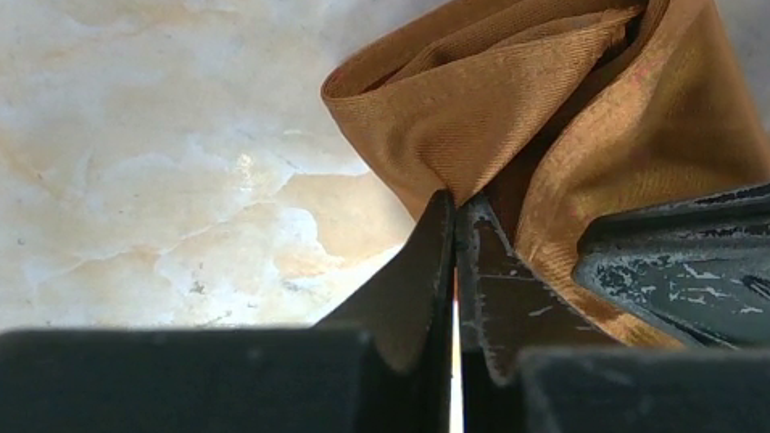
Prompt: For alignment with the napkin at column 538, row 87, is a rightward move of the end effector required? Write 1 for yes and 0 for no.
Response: 1

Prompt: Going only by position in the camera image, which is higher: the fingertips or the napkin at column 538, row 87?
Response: the napkin at column 538, row 87

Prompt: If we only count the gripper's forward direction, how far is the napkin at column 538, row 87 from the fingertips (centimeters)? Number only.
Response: 1.3

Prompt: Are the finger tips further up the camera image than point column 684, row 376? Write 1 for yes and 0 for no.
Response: 1

